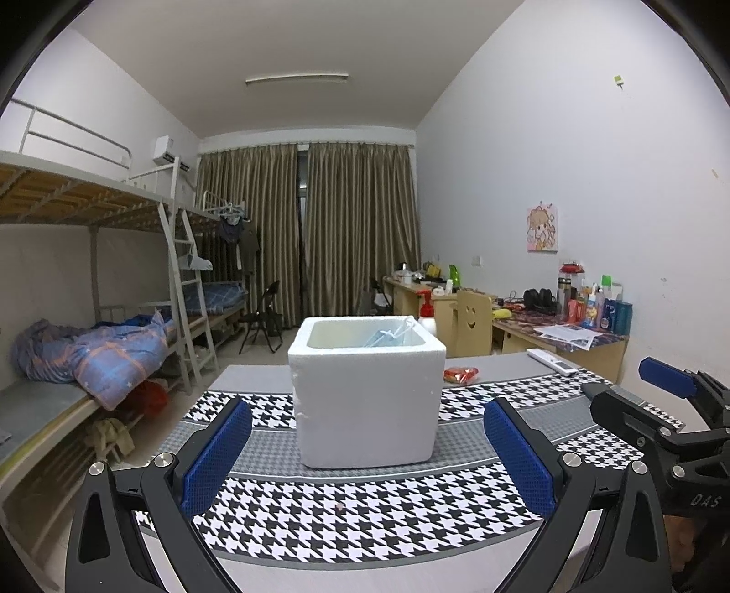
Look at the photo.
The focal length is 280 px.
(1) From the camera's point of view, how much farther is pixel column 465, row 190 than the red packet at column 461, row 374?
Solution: 1.89 m
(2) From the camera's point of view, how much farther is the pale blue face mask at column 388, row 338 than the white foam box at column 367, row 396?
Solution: 0.15 m
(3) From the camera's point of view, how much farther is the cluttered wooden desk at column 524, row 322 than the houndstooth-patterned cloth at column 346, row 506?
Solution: 0.88 m
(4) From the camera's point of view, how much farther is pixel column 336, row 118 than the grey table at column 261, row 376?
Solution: 2.73 m
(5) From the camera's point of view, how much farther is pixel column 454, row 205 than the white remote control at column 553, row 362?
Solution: 2.14 m
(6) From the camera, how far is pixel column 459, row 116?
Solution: 2.28 m
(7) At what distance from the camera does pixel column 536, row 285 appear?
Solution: 1.61 m
